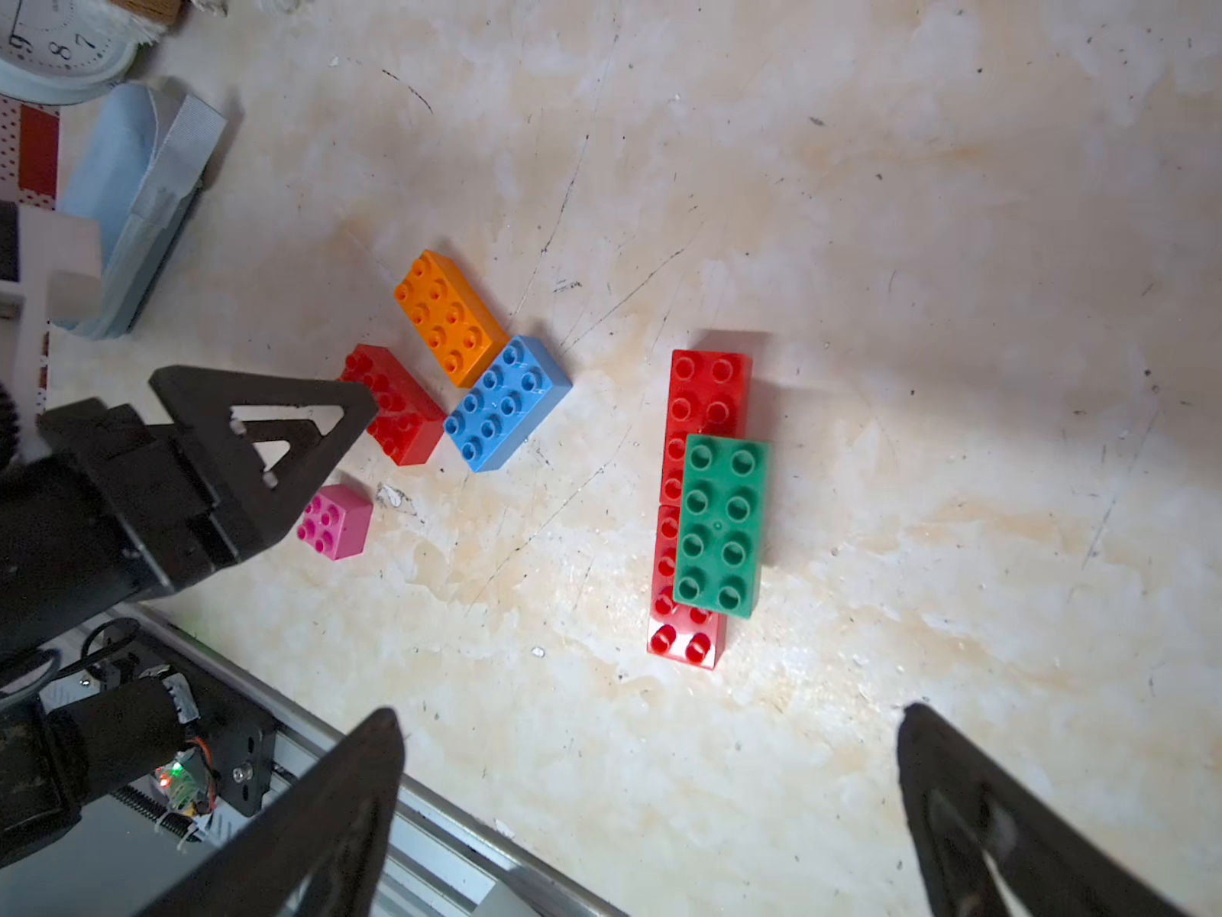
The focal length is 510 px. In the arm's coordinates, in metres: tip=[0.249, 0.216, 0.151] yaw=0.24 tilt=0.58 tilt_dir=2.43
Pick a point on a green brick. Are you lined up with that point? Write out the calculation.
Green brick: pixel (722, 523)
Spot straight below the gripper: (748, 593)
Error right in the image ≈ -0.010 m
Error up in the image ≈ 0.024 m
Image right, in the arm's axes = (cos(yaw), sin(yaw)) = (cos(0.24), sin(0.24)) = (0.971, 0.238)
Image up, in the arm's axes = (-sin(yaw), cos(yaw)) = (-0.238, 0.971)
Move = error right × image right + error up × image up = -0.010 × (0.971, 0.238) + 0.024 × (-0.238, 0.971) = (-0.015, 0.021) m
New position = tip + move = (0.249, 0.216) + (-0.015, 0.021) = (0.234, 0.237) m
Distance to move = √((-0.015)² + 0.021²) = 0.026 m
Lined up (within 0.02 m)? 0.026 ≥ 0.02, so no
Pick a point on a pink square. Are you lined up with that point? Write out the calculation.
Pink square: pixel (333, 521)
Spot straight below the gripper: (748, 593)
Error right in the image ≈ -0.246 m
Error up in the image ≈ 0.011 m
Image right, in the arm's axes = (cos(yaw), sin(yaw)) = (cos(0.24), sin(0.24)) = (0.971, 0.238)
Image up, in the arm's axes = (-sin(yaw), cos(yaw)) = (-0.238, 0.971)
Move = error right × image right + error up × image up = -0.246 × (0.971, 0.238) + 0.011 × (-0.238, 0.971) = (-0.241, -0.048) m
New position = tip + move = (0.249, 0.216) + (-0.241, -0.048) = (0.008, 0.168) m
Distance to move = √((-0.241)² + (-0.048)²) = 0.246 m
Lined up (within 0.02 m)? 0.246 ≥ 0.02, so no
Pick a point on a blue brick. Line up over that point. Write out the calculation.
Blue brick: pixel (508, 400)
Spot straight below the gripper: (748, 593)
Error right in the image ≈ -0.121 m
Error up in the image ≈ 0.074 m
Image right, in the arm's axes = (cos(yaw), sin(yaw)) = (cos(0.24), sin(0.24)) = (0.971, 0.238)
Image up, in the arm's axes = (-sin(yaw), cos(yaw)) = (-0.238, 0.971)
Move = error right × image right + error up × image up = -0.121 × (0.971, 0.238) + 0.074 × (-0.238, 0.971) = (-0.135, 0.043) m
New position = tip + move = (0.249, 0.216) + (-0.135, 0.043) = (0.114, 0.259) m
Distance to move = √((-0.135)² + 0.043²) = 0.142 m
Lined up already (within 0.02 m)? 0.142 ≥ 0.02, so no
